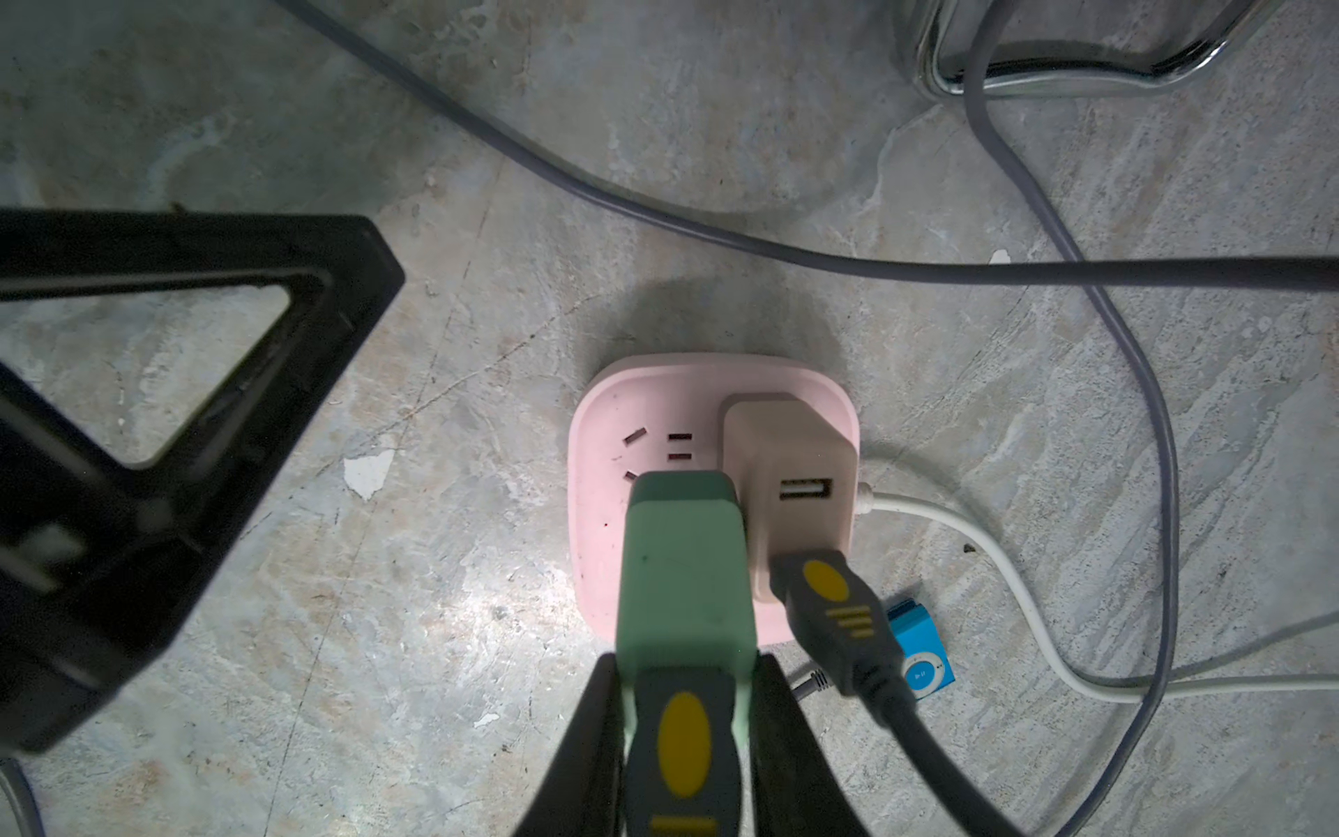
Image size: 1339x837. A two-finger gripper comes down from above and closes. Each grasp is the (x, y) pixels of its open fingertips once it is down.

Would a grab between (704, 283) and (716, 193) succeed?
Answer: No

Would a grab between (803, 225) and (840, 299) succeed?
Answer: No

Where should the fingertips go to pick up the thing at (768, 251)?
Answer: [[812, 305], [832, 218]]

